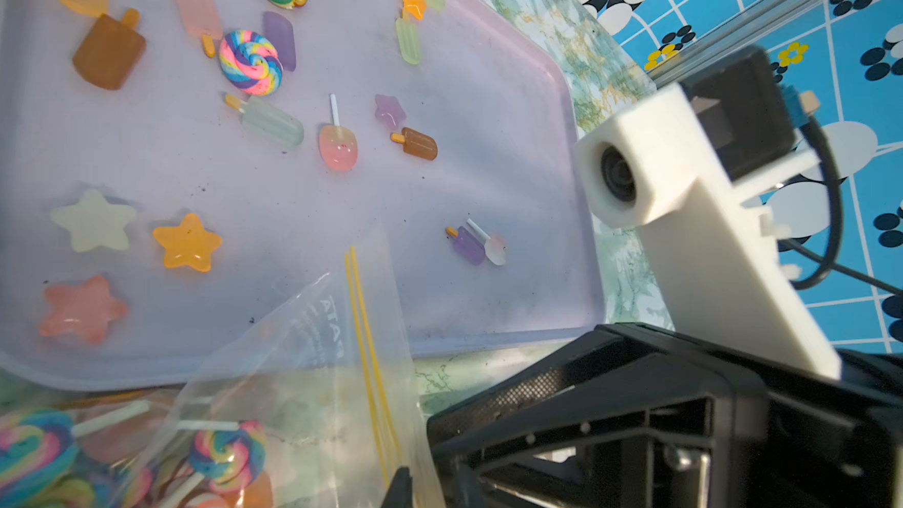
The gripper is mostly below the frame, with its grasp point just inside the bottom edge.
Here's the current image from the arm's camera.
<question>What is the full left/right, up/down, forward/back move of the jaws toward the tray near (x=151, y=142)?
A) left: 4.5 in, then down: 2.9 in, then forward: 3.5 in
B) right: 4.5 in, then up: 2.9 in, then forward: 3.5 in
C) left: 4.5 in, then up: 2.9 in, then forward: 3.5 in
D) right: 4.5 in, then down: 2.9 in, then forward: 3.5 in</question>
<answer>C</answer>
